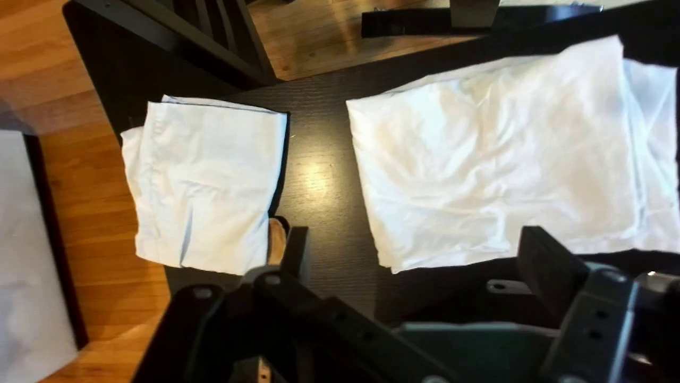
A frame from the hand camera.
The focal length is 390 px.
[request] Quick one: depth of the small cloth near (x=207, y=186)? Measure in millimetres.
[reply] 615 millimeters
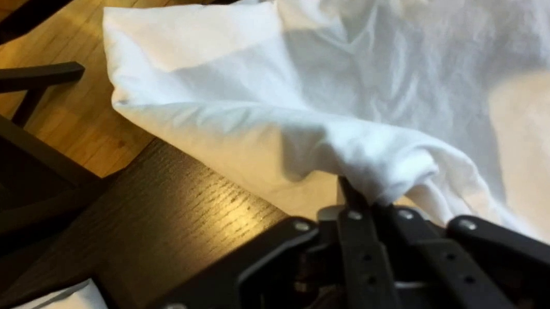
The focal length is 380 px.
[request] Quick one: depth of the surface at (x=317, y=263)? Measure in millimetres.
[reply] 123 millimeters
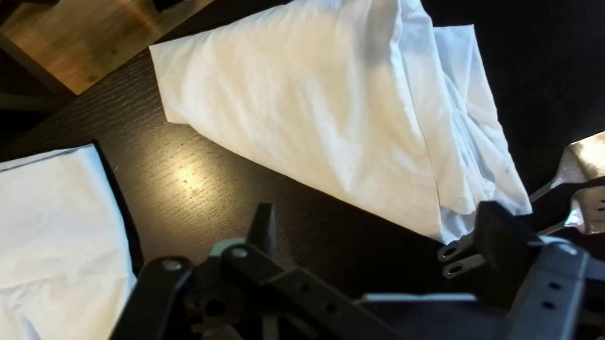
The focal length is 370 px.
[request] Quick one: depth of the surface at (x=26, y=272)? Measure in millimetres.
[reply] 412 millimeters
